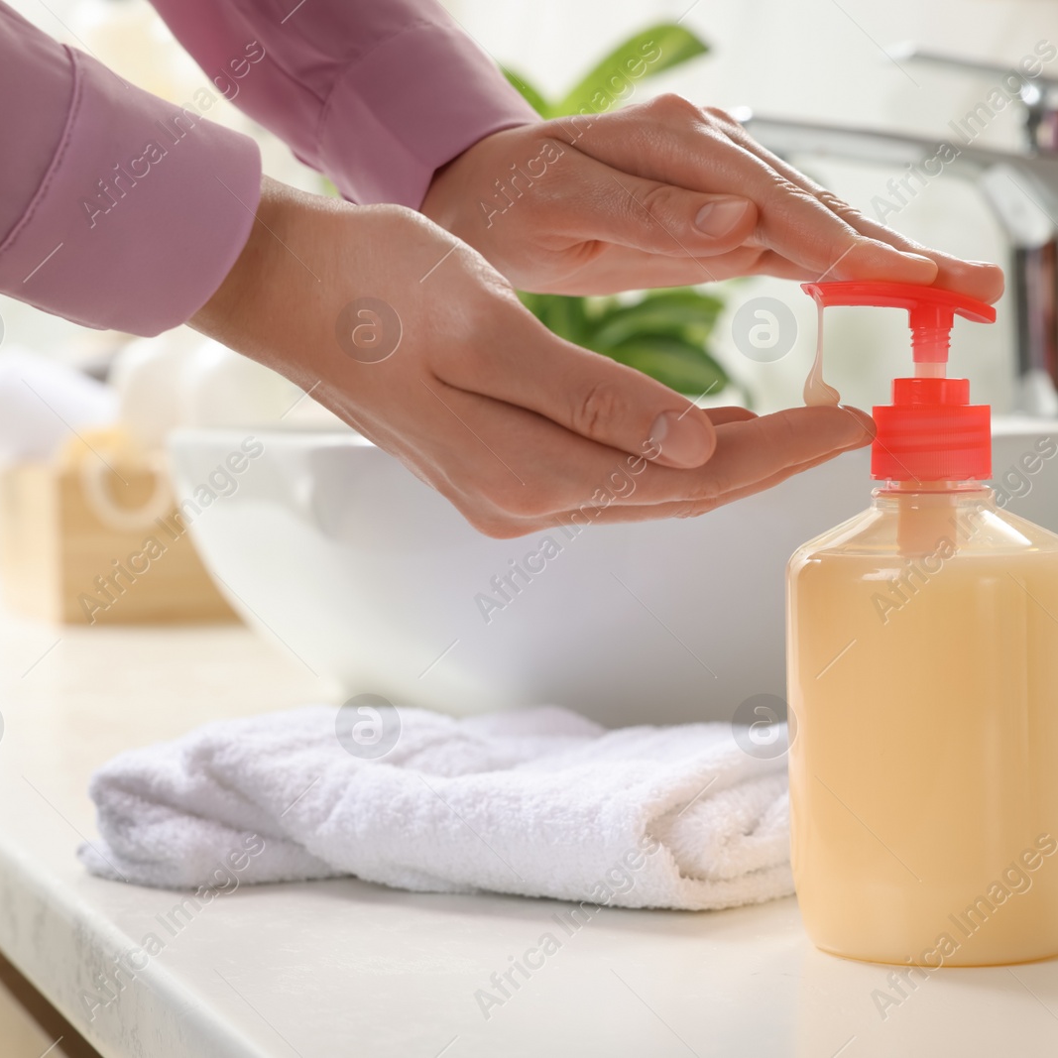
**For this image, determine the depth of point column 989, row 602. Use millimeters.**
601 mm

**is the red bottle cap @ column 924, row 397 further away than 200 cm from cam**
No

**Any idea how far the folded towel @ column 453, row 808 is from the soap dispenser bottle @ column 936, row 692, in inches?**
6.3 in

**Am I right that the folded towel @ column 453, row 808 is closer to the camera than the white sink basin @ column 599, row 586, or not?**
Yes

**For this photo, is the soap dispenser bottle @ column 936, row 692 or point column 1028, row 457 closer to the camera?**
The soap dispenser bottle @ column 936, row 692

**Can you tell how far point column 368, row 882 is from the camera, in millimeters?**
704 mm

